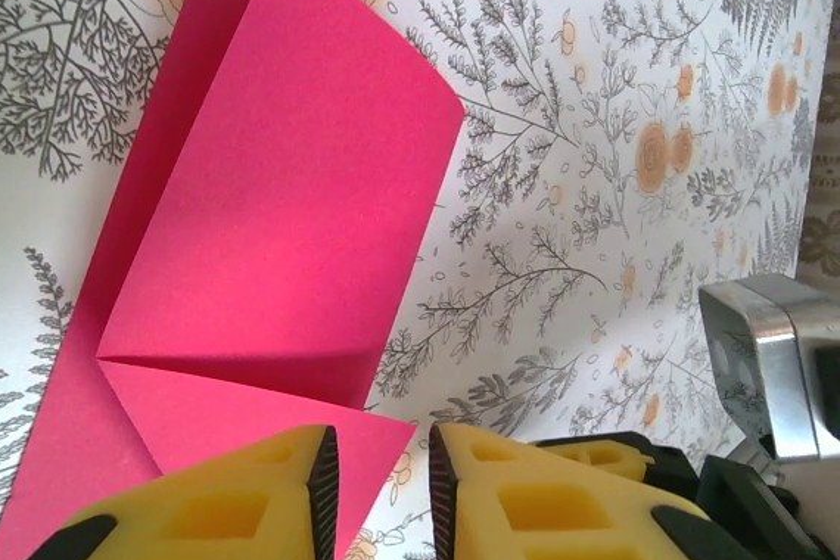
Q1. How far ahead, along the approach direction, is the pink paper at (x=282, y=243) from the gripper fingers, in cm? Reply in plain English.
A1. The fingertips would draw level with the pink paper at (x=282, y=243) after a forward move of 6.8 cm.

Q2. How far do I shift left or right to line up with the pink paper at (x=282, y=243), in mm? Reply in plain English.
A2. The side-to-side move that centers the gripper on the pink paper at (x=282, y=243) is 26 mm to the left.

